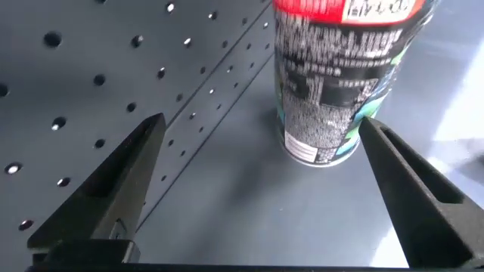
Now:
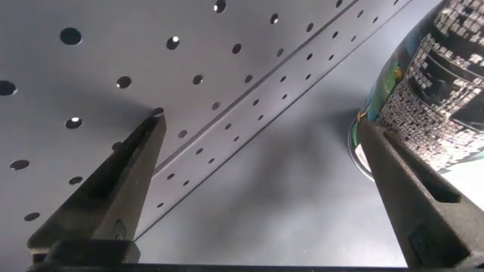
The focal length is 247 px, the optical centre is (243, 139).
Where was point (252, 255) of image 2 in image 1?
[238, 226]
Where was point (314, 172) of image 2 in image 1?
[274, 144]
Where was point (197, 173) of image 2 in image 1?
[172, 167]
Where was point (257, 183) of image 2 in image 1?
[229, 165]
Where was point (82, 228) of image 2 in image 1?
on the gripper
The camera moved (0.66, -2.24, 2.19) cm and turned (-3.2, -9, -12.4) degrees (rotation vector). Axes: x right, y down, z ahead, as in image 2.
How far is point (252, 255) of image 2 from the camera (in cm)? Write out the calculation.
In image 1: (238, 226)
Lens distortion: small
Corrected for the turn = (238, 226) rotated by (3.2, 9, 12.4) degrees = (260, 212)
Shift in y = 212 - 255 = -43 px
Pixels from centre = 212 - 139 = 73 px
Depth = (focal length · move down - pixels from centre · move ahead) / shift = (247 · (-2.24) - 73 · 2.19) / (-43) = (-553.28 - 159.87) / (-43) = -713.15 / (-43) = 16.6 cm
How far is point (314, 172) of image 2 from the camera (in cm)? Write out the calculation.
In image 1: (274, 144)
Lens distortion: small
Corrected for the turn = (274, 144) rotated by (3.2, 9, 12.4) degrees = (314, 141)
Shift in y = 141 - 172 = -31 px
Pixels from centre = 141 - 139 = 2 px
Depth = (focal length · move down - pixels from centre · move ahead) / shift = (247 · (-2.24) - 2 · 2.19) / (-31) = (-553.28 - 4.38) / (-31) = -557.66 / (-31) = 18.0 cm
